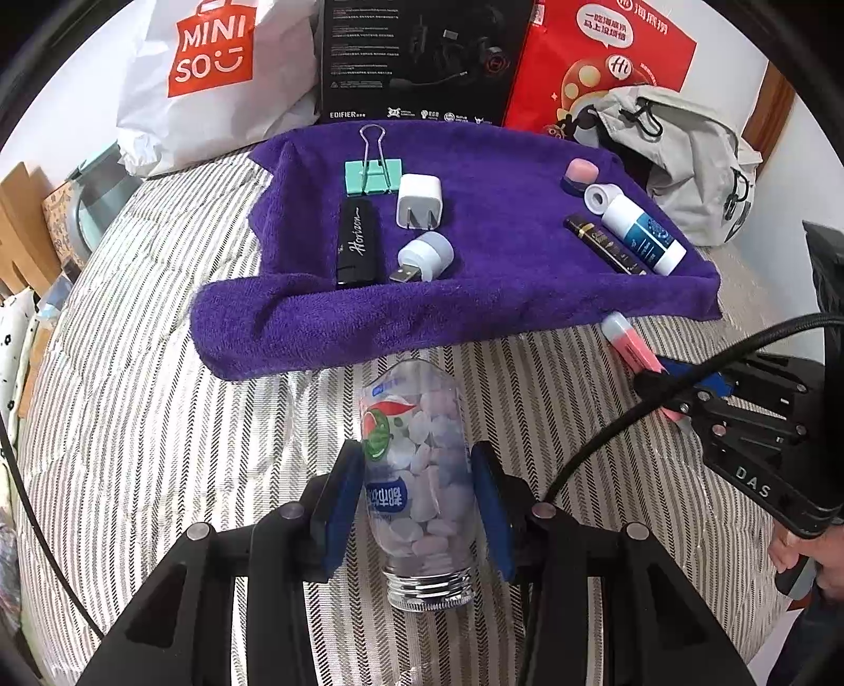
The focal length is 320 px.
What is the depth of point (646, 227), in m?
0.19
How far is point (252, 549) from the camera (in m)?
0.06
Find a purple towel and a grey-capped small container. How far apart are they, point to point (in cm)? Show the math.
Purple towel: at (511, 189), depth ≈ 23.9 cm
Grey-capped small container: at (420, 494), depth ≈ 9.8 cm
Difference in the image plane ≈ 20.8 cm
Depth difference = 23.9 - 9.8 = 14.1 cm
Straight-line distance = sqrt(difference in the image plane^2 + depth difference^2) = sqrt(20.8^2 + 14.1^2) = 25.1 cm
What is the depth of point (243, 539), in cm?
6.9
